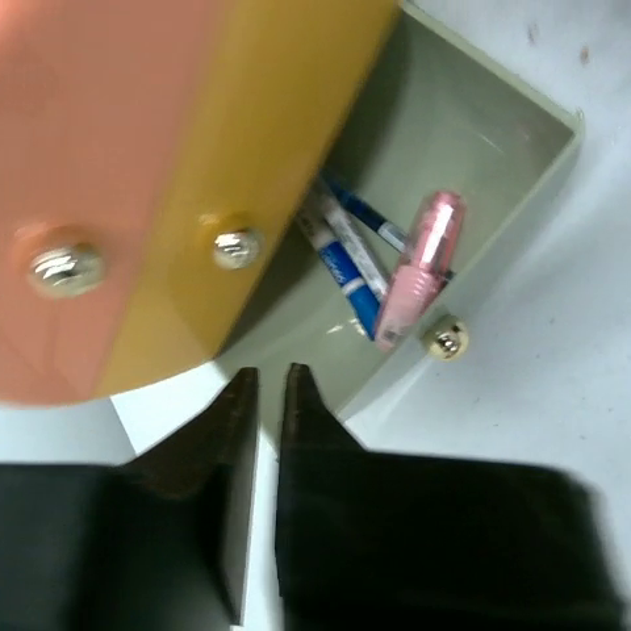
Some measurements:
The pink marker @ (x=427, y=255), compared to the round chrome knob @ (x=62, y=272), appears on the right side in the image.
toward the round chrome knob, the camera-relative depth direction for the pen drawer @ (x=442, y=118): closer
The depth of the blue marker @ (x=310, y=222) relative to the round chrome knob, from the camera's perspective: farther.
